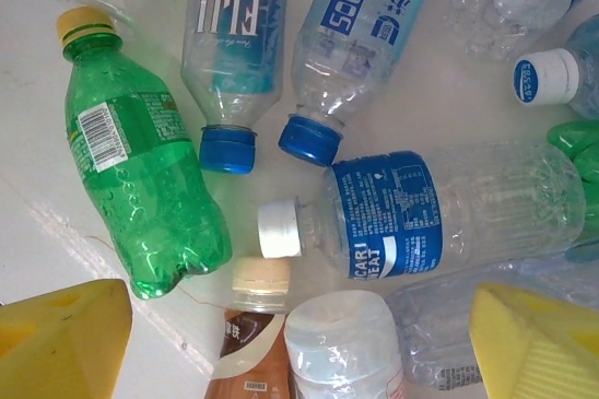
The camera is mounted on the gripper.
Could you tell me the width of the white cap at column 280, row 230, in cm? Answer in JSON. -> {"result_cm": 1.9}
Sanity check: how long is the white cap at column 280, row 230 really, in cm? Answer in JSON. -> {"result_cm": 2.9}
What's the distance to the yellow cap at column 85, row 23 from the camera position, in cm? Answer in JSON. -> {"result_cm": 23.2}
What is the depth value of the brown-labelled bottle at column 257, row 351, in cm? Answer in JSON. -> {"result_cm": 21.6}
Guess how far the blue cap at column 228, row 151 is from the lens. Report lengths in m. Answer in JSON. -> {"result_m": 0.228}
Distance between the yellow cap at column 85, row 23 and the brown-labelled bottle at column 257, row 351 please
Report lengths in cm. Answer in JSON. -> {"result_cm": 19.6}
